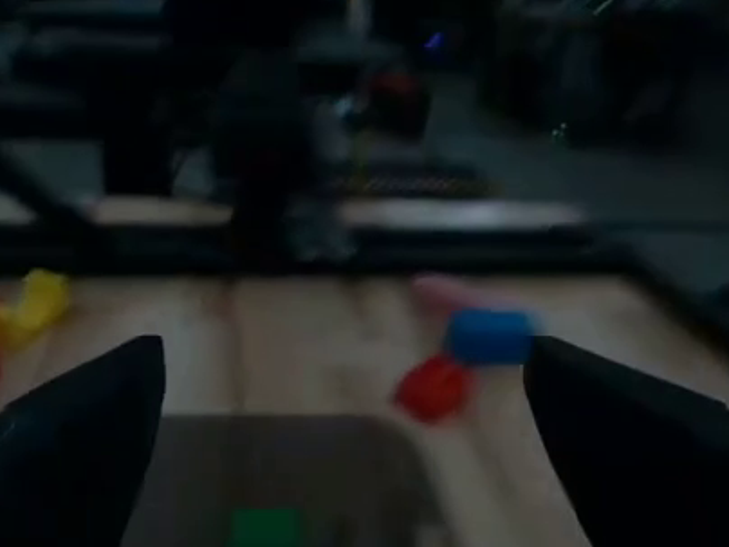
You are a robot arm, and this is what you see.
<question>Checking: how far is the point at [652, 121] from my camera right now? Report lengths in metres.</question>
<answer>4.418 m</answer>
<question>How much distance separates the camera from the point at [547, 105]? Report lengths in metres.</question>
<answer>4.544 m</answer>
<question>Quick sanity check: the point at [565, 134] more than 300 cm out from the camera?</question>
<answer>Yes</answer>
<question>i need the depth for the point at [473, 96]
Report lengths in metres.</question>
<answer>4.873 m</answer>
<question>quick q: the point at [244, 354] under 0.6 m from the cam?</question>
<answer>Yes</answer>
